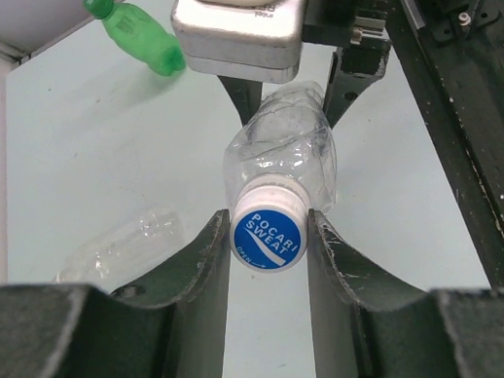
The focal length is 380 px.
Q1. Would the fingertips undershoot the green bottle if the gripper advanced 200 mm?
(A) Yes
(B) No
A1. A

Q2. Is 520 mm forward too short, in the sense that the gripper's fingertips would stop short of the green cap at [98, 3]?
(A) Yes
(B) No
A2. B

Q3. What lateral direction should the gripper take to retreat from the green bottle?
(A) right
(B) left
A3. A

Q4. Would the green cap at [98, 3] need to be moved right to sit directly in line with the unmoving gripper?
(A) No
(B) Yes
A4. B

